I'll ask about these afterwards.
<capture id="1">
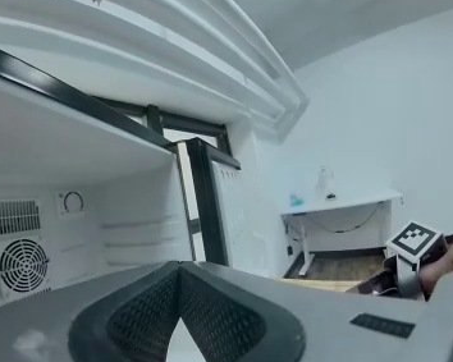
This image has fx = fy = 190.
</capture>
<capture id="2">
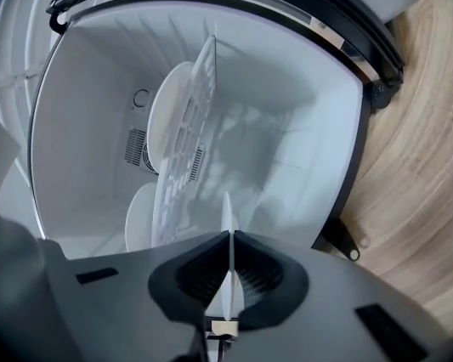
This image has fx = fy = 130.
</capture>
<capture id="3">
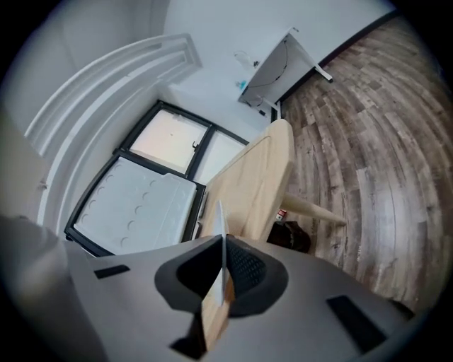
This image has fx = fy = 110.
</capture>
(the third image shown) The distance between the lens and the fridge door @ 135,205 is 31.6 centimeters.
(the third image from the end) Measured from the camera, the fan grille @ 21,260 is 17.1 centimeters away.
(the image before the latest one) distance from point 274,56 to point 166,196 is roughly 20.6 centimeters
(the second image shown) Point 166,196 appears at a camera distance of 15.3 centimeters.
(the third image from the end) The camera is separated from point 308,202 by 253.8 centimeters.
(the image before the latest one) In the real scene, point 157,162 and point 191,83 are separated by 8.8 centimeters, point to point.
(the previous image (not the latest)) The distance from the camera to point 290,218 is 17.2 centimeters.
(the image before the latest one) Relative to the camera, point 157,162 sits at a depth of 12.6 centimeters.
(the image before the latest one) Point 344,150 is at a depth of 10.3 centimeters.
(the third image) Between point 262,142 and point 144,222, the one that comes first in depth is point 262,142.
